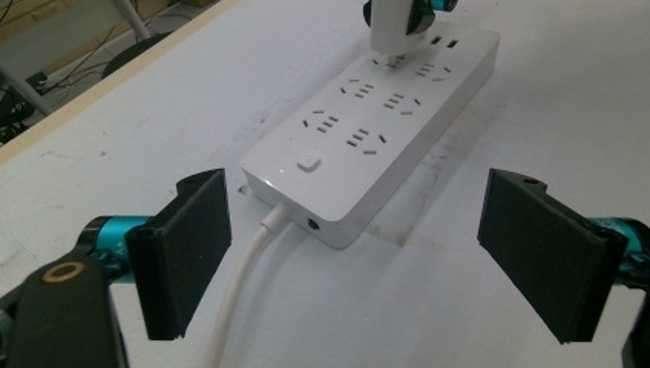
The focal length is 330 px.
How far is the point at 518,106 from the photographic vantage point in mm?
249

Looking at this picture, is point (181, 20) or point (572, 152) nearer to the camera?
point (572, 152)

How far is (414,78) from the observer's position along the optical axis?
0.243 meters

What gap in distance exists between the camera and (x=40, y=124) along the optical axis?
14.26 inches

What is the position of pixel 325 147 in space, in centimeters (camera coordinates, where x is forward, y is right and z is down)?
(21.2, 0.0, -2.3)

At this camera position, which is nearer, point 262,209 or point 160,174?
point 262,209

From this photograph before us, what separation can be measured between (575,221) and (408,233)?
0.128 m

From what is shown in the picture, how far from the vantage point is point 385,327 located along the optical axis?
6.52 inches

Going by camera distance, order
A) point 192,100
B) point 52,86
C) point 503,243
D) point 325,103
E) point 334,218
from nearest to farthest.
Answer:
point 503,243, point 334,218, point 325,103, point 192,100, point 52,86

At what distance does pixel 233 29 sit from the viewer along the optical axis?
41.6cm

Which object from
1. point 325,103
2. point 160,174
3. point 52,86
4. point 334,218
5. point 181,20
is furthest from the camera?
point 181,20

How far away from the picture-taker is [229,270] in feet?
0.658

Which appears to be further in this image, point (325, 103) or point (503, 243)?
point (325, 103)

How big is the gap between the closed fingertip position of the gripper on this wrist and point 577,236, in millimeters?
61

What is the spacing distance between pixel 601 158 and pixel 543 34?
0.156 metres

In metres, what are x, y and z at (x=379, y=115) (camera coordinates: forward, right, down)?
(0.223, 0.036, -0.046)

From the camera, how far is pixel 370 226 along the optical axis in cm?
20.4

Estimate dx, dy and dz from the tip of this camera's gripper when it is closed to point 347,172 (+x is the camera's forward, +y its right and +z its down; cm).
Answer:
(8.5, 0.3, -0.9)

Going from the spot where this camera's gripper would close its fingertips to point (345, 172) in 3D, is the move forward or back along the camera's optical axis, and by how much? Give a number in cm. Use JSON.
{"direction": "forward", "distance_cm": 8.5}

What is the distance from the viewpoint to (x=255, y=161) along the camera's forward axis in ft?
0.701

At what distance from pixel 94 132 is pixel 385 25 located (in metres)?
0.289

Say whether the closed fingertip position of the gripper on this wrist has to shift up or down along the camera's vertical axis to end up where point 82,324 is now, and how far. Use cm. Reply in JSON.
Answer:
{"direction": "down", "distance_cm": 2.0}

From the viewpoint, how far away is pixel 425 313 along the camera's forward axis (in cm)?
16.7

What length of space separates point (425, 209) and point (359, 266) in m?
0.055

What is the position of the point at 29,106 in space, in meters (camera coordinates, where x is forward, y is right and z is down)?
(1.580, -1.414, -0.372)

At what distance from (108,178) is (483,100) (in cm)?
31.1

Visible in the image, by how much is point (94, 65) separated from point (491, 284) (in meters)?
2.362
